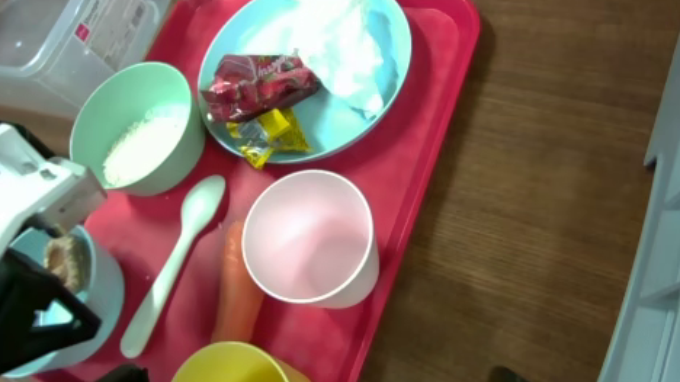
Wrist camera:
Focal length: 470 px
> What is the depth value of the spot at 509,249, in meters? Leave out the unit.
0.313
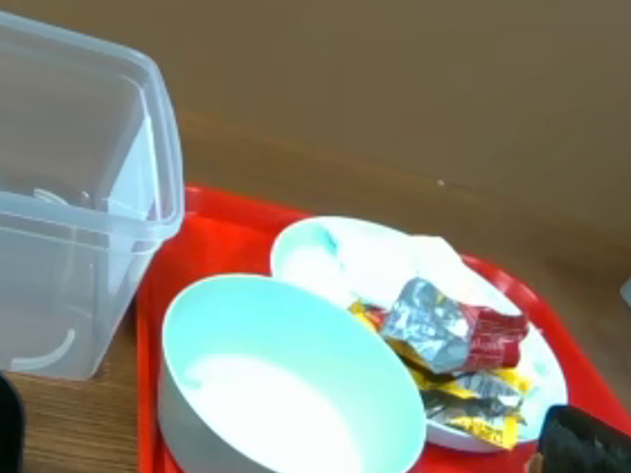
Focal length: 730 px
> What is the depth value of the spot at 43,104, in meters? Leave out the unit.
0.402
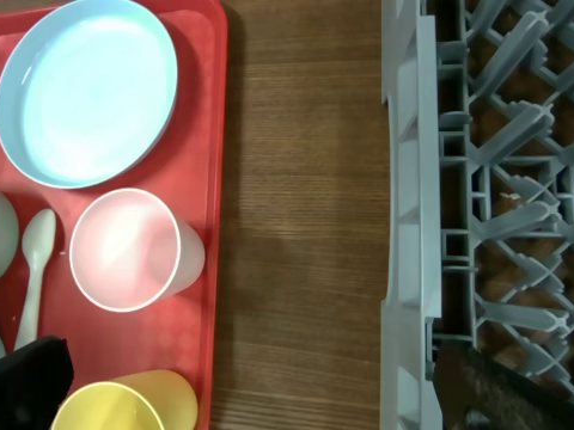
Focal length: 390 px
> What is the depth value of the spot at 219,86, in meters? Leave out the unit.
0.319
